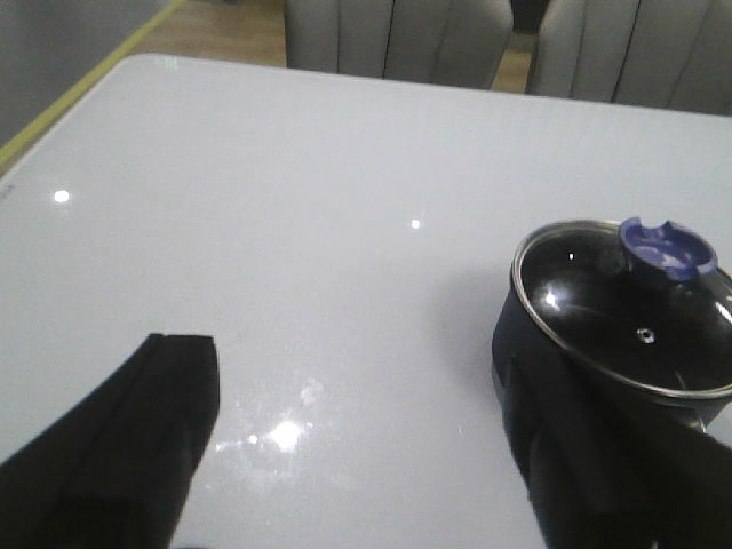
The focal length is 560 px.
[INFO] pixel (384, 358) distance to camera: 0.440 m
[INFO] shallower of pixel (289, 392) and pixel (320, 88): pixel (289, 392)
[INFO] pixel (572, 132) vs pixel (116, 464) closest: pixel (116, 464)
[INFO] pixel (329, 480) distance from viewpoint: 0.359 m
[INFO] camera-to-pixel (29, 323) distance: 0.431 m
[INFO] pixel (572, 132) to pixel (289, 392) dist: 0.576 m
